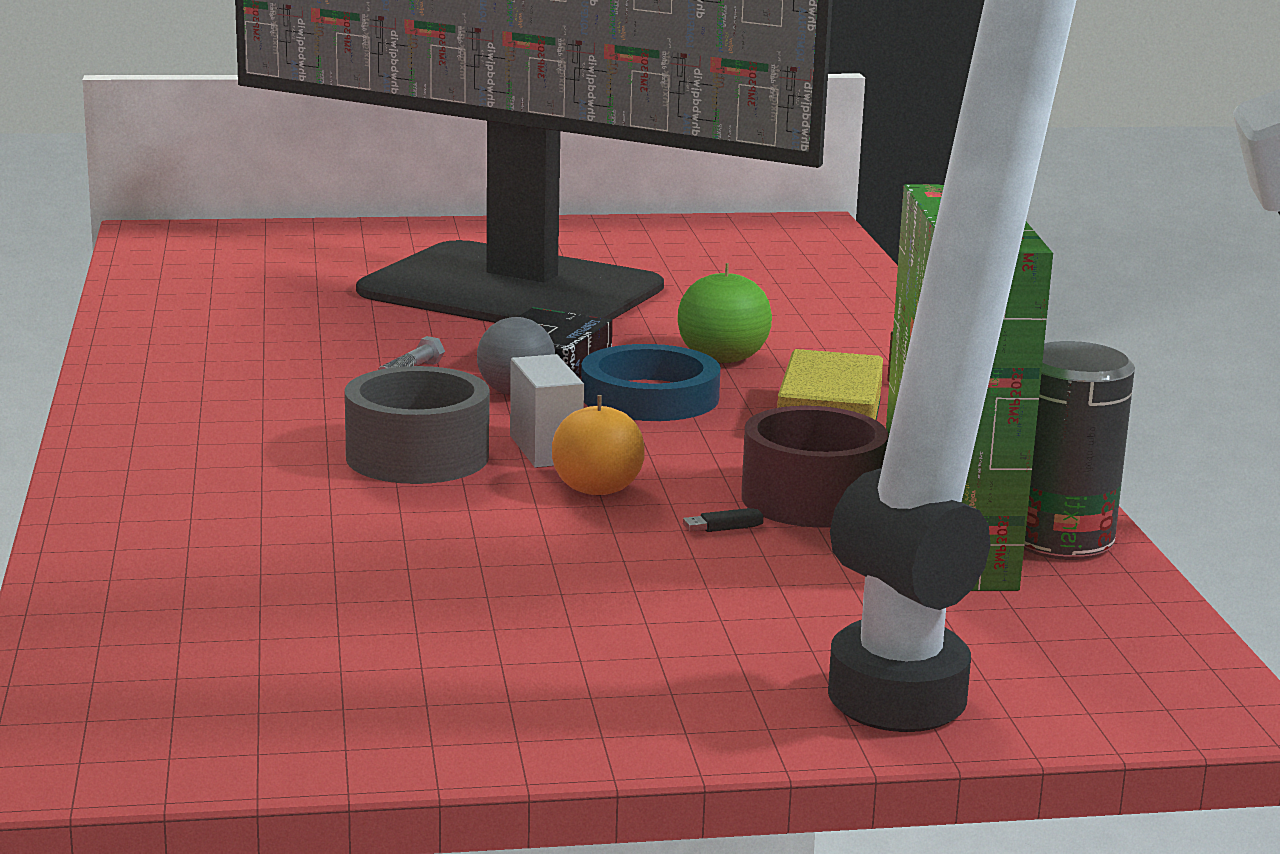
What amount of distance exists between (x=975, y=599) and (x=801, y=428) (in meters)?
0.21

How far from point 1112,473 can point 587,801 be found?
0.44 metres

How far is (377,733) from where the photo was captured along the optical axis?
111.4 centimetres

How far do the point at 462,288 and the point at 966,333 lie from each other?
30.85 inches

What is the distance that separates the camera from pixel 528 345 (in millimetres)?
1560

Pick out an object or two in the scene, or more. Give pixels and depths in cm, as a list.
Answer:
- ball (508, 347): 155.9 cm
- box (541, 403): 144.5 cm

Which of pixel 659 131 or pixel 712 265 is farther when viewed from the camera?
pixel 712 265

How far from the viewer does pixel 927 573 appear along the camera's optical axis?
1.10 metres

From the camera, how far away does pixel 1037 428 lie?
1323 mm

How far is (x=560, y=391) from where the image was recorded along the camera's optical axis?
1.45 m

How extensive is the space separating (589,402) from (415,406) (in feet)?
0.45

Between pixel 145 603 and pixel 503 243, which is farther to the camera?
pixel 503 243

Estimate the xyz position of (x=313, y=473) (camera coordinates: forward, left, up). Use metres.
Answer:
(1.440, 0.214, -0.031)

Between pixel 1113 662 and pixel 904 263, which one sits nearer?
pixel 1113 662

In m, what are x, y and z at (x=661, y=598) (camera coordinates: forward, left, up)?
(1.275, -0.012, -0.100)

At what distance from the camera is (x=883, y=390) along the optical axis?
1.63m

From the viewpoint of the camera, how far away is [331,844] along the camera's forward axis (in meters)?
1.05

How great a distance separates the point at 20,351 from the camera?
423.4 centimetres
